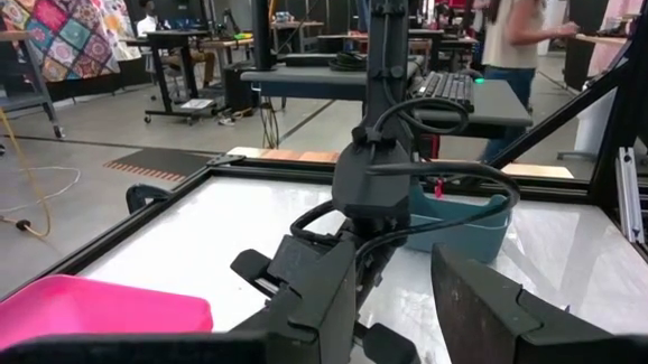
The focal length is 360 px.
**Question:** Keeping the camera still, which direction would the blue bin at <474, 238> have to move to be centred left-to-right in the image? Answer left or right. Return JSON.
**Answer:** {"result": "left"}

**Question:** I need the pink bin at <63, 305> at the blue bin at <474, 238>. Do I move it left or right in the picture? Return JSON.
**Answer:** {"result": "right"}

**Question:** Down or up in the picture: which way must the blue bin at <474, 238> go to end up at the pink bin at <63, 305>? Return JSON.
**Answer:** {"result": "down"}

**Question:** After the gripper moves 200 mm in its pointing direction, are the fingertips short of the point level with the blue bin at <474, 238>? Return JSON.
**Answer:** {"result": true}

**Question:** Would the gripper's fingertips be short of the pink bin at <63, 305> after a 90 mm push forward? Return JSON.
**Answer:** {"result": true}

